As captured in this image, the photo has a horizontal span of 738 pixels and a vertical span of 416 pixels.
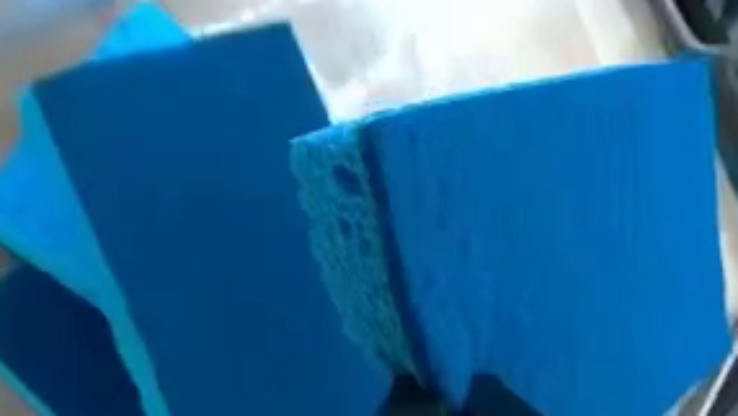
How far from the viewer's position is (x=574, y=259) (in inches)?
4.63

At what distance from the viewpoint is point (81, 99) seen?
14.8 cm

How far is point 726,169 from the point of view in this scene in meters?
0.366

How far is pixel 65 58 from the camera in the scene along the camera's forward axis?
209mm

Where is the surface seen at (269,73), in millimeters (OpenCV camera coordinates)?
(-20, -26, 170)

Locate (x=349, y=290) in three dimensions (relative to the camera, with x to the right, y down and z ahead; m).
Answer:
(-0.002, 0.011, 0.106)

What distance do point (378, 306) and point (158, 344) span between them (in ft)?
0.193

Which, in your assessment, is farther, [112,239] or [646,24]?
[646,24]

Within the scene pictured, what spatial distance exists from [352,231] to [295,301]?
0.063m

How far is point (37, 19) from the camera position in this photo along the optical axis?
208 mm

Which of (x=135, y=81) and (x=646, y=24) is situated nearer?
(x=135, y=81)

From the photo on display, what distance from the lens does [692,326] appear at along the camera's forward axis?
137mm

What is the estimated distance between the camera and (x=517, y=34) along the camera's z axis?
305 millimetres

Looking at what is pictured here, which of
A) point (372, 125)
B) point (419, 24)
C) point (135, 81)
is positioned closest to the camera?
point (372, 125)

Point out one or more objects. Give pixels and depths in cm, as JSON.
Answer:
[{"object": "blue rectangular sponge", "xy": [558, 228], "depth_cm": 11.6}]

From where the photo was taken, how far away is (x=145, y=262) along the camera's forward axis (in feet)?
0.484

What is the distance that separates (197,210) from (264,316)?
23 millimetres

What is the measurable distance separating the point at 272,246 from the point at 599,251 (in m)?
0.066
